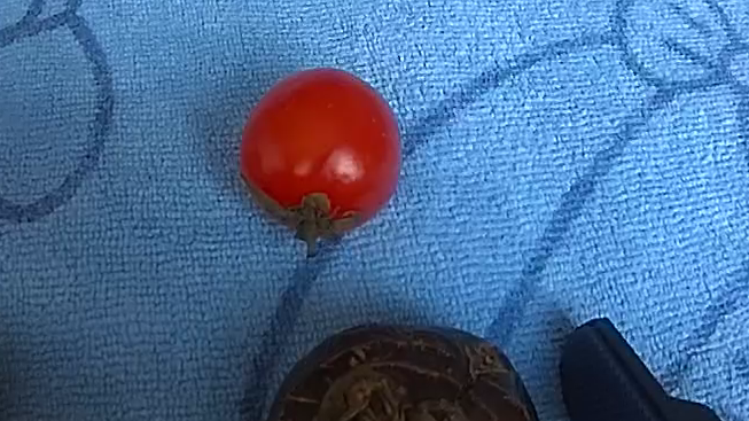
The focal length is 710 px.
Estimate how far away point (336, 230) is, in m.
0.11
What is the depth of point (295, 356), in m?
0.11
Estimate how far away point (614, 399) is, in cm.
8.7
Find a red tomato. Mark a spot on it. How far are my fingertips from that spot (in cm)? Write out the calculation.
Where the fingertips would meet: pixel (278, 325), depth ≈ 12.9 cm
Red tomato: pixel (320, 147), depth ≈ 10.9 cm
Ahead = object depth − fingertip depth = 10.9 − 12.9 = -2.0 cm
Right of the fingertips ≈ 0.6 cm
Down from the fingertips ≈ -3.4 cm
Distance = √(ahead² + right² + down²) = √((-2.0)² + 0.6² + (-3.4)²) = 4.0 cm
